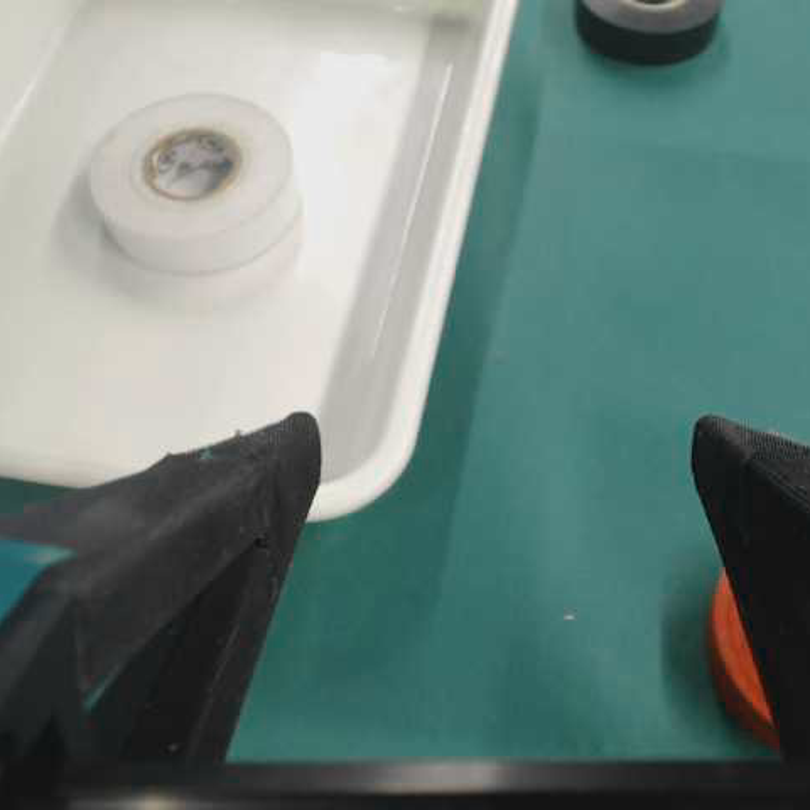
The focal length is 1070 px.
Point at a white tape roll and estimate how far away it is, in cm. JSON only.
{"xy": [193, 184], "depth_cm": 40.8}
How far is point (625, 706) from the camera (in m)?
0.327
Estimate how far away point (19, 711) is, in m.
0.088
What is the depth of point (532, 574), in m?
0.349
